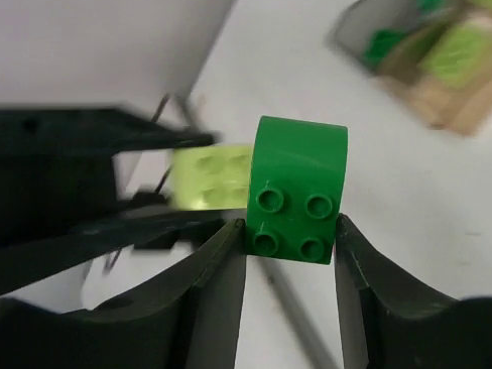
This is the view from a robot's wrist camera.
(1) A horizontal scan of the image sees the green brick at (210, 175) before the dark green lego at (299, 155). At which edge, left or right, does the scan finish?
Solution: Right
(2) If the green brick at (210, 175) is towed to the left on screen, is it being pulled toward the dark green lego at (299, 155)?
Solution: No
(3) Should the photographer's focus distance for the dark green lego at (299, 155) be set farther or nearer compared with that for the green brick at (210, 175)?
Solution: Nearer
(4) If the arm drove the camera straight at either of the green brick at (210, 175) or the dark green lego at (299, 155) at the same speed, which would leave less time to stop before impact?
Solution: The dark green lego
